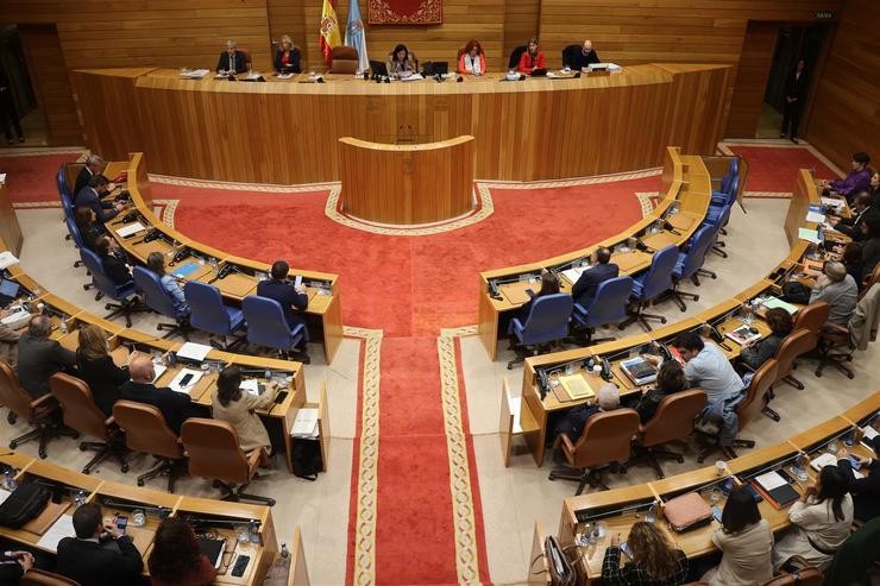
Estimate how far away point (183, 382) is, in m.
6.223
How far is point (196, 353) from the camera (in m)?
6.449
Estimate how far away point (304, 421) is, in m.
6.084
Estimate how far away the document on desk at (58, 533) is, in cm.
479.3
